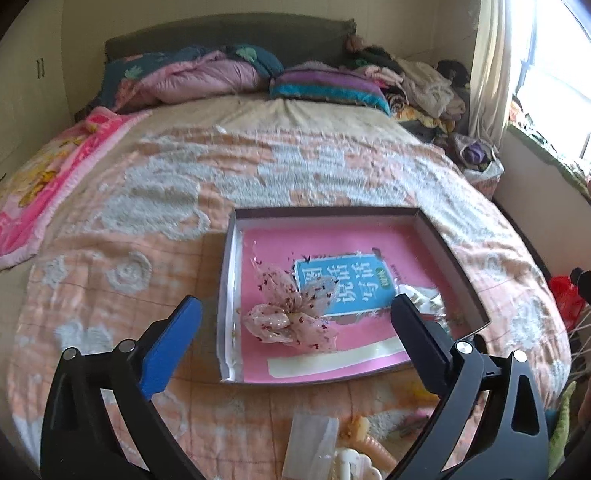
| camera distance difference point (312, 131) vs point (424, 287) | 34 centimeters. |
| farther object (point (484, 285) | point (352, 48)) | Point (352, 48). |
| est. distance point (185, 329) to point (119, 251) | 27 centimeters. |
